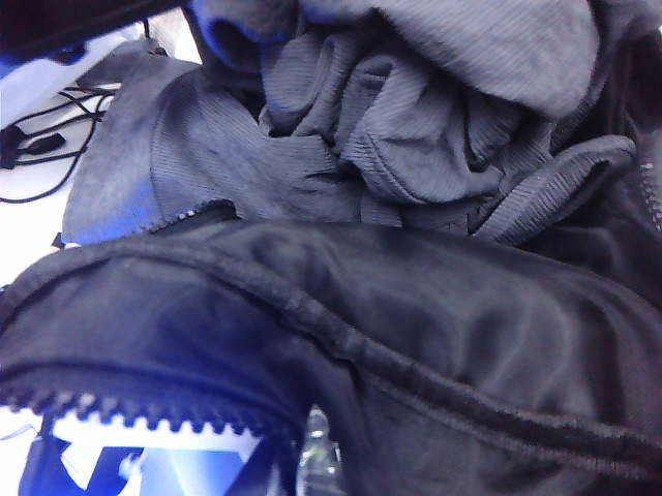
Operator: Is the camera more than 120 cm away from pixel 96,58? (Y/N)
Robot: N
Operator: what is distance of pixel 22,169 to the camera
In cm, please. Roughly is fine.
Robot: 51
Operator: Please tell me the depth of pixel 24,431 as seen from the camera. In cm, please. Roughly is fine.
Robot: 38
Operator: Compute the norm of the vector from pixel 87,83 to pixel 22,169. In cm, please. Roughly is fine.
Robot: 15
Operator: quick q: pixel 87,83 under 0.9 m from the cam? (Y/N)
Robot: Y
